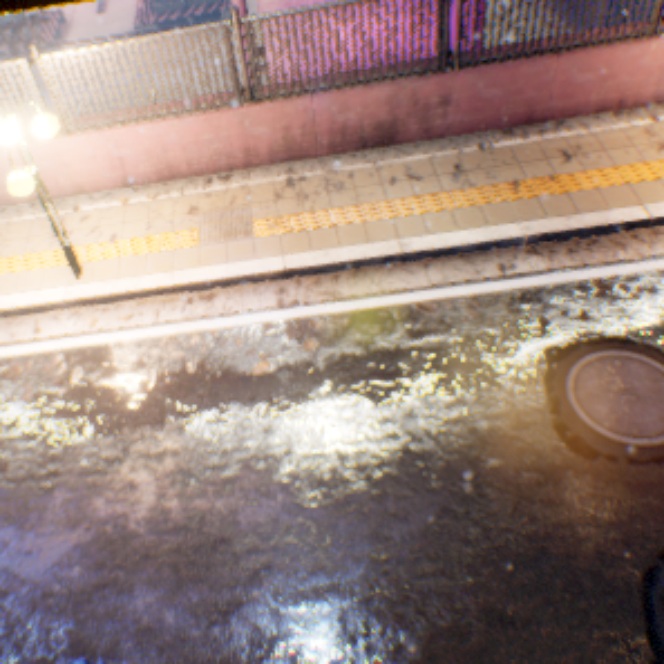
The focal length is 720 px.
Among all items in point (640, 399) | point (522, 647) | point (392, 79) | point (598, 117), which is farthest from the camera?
point (598, 117)

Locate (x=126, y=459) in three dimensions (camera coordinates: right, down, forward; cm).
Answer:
(-214, 127, 731)

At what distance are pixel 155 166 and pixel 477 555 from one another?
6.12 m

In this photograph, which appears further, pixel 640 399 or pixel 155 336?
pixel 155 336

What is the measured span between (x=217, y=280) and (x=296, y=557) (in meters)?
3.34

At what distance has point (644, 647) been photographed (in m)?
6.23

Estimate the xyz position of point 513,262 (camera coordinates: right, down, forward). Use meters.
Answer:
(2.00, -0.86, 8.65)

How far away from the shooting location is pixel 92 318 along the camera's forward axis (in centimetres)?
847

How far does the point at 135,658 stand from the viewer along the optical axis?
6194 mm

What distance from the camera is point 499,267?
8624 millimetres

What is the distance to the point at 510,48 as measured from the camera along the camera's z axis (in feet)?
28.9

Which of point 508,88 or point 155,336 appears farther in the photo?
point 508,88

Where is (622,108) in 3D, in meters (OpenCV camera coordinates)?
(3.73, -3.01, 9.86)

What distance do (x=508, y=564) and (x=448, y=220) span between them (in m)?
3.96

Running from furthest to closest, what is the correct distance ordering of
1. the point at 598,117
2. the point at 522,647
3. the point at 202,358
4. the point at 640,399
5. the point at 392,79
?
the point at 598,117, the point at 392,79, the point at 202,358, the point at 640,399, the point at 522,647

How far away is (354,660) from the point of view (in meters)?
6.18

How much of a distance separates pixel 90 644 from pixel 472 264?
559 centimetres

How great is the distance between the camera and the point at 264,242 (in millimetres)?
8822

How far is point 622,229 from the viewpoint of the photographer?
8771 mm

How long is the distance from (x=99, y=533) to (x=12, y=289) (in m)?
3.50

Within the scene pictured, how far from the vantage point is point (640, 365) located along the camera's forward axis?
25.4 ft

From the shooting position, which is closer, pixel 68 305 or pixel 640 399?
pixel 640 399

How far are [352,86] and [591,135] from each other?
10.4 feet
